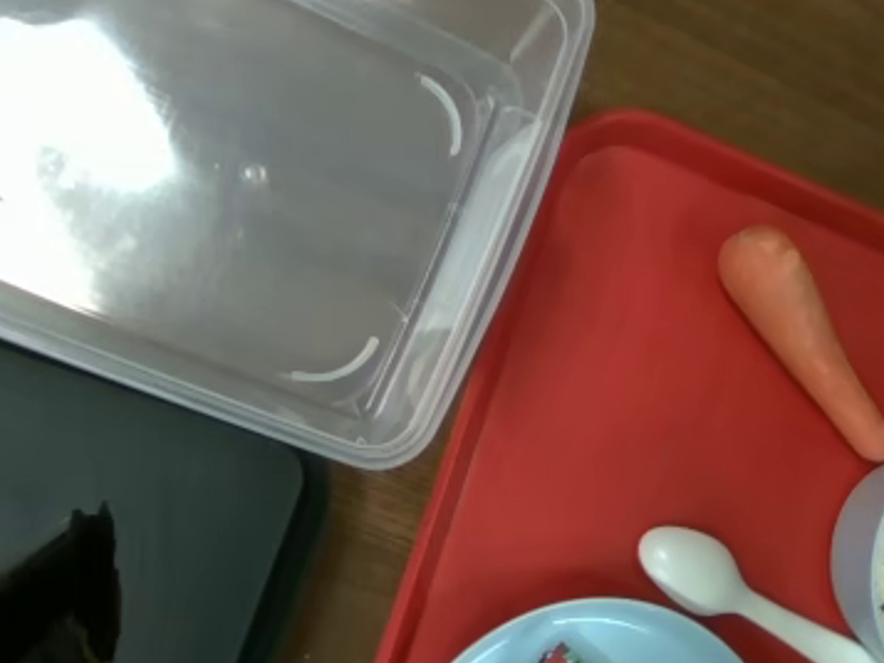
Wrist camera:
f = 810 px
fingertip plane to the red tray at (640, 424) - 233 mm
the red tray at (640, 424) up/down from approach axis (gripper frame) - 154 mm down
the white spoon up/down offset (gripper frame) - 201 mm down
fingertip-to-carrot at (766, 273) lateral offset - 115 mm right
